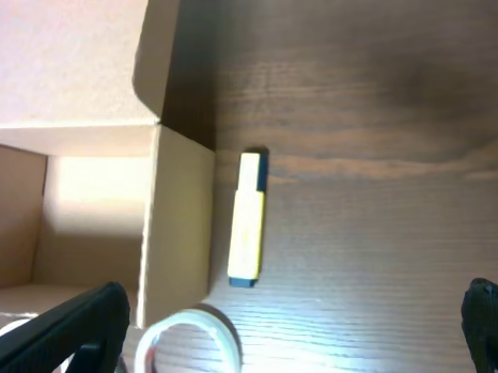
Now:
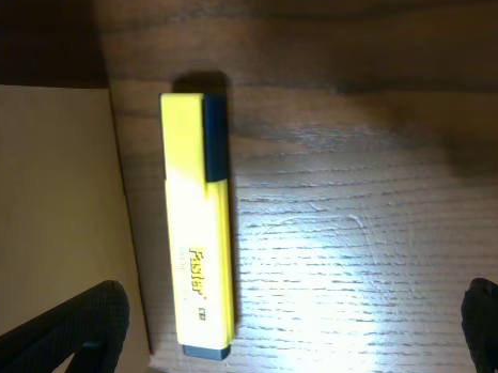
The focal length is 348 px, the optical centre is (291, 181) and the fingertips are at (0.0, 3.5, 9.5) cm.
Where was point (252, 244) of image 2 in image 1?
[272, 227]
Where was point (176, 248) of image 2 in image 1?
[237, 223]
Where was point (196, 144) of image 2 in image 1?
[255, 173]
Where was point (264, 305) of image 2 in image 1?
[275, 262]
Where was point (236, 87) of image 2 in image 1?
[272, 154]
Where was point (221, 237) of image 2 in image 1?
[259, 219]
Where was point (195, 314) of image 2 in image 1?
[240, 260]
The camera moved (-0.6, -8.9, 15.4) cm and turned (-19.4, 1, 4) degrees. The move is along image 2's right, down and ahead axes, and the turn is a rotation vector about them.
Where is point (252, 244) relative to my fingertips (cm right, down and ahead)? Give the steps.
In image 1: (272, 227)
Lens distortion: small
With the camera's turn undone = (272, 227) rotated by (19.4, -1, -4) degrees = (265, 109)
Shift in y = 109 − 244 = -135 px
Pixels from centre = 109 − 181 = -72 px
Depth = (focal length × move down − pixels from centre × move ahead) / shift = (348 × (-8.9) − (-72) × 15.4) / (-135) = (-3097.2 − (-1108.8)) / (-135) = -1988.4 / (-135) = 14.7 cm
Right of the camera = (x − centre x) × depth / focal length = (252 − 291) × 14.7 / 348 = -1.6 cm
Down from the camera = (y − centre y) × depth / focal length = (244 − 181) × 14.7 / 348 = 2.7 cm
From the fingertips = (right, down, depth) − fingertips = (-1.6, 2.7, 14.7) − (0.0, 3.5, 9.5) = (-1.6, -0.8, 5.2) cm
Between the fingers? no
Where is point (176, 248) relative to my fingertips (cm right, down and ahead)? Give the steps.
In image 1: (237, 223)
Lens distortion: small
With the camera's turn undone = (237, 223) rotated by (19.4, -1, -4) degrees = (229, 108)
Shift in y = 108 − 248 = -140 px
Pixels from centre = 108 − 181 = -73 px
Depth = (focal length × move down − pixels from centre × move ahead) / shift = (348 × (-8.9) − (-73) × 15.4) / (-140) = (-3097.2 − (-1124.2)) / (-140) = -1973 / (-140) = 14.1 cm
Right of the camera = (x − centre x) × depth / focal length = (176 − 291) × 14.1 / 348 = -4.7 cm
Down from the camera = (y − centre y) × depth / focal length = (248 − 181) × 14.1 / 348 = 2.7 cm
From the fingertips = (right, down, depth) − fingertips = (-4.7, 2.7, 14.1) − (0.0, 3.5, 9.5) = (-4.7, -0.8, 4.6) cm
Between the fingers? no
